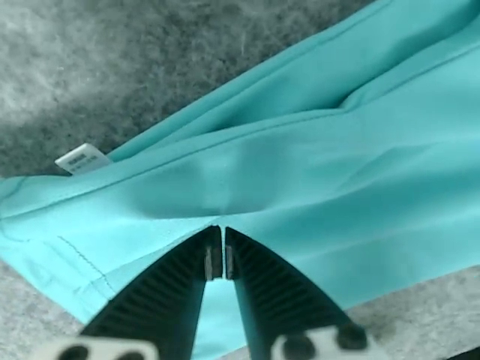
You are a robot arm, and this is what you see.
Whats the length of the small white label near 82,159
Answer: 17 mm
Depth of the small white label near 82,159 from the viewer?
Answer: 126 mm
